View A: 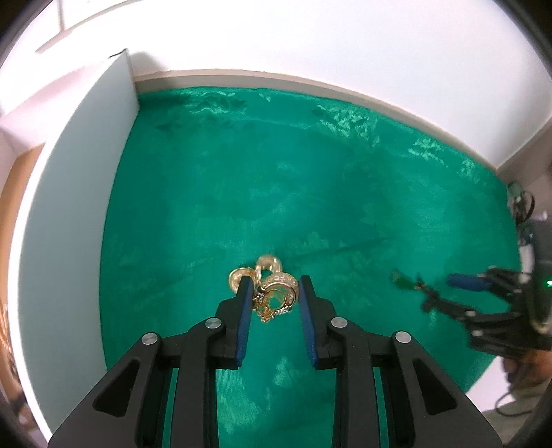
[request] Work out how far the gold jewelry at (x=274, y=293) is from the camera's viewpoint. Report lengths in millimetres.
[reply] About 113 mm
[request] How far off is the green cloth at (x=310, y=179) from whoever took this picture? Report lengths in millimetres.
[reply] About 206 mm
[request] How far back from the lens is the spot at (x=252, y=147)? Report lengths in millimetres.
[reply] About 208 mm
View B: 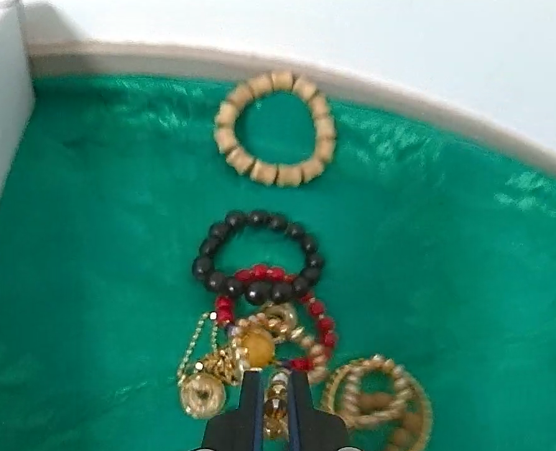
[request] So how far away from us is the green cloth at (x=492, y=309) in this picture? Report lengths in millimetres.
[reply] About 271 mm
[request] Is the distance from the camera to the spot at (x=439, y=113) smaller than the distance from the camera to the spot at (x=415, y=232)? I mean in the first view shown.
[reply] No
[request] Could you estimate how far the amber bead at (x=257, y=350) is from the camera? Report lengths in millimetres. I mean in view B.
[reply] About 186 mm
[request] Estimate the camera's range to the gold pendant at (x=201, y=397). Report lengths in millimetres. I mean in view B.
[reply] About 177 mm
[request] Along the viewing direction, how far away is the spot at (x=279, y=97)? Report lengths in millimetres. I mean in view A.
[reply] About 233 mm
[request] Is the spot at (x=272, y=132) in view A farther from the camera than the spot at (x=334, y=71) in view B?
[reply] No
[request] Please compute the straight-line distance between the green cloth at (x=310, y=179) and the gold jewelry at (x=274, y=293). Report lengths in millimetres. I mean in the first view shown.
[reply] About 130 mm
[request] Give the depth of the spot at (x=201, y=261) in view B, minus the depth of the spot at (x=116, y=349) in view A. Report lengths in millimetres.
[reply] 101 mm
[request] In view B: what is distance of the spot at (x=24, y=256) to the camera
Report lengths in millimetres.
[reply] About 192 mm
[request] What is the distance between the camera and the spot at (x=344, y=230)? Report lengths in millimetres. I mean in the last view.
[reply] About 266 mm
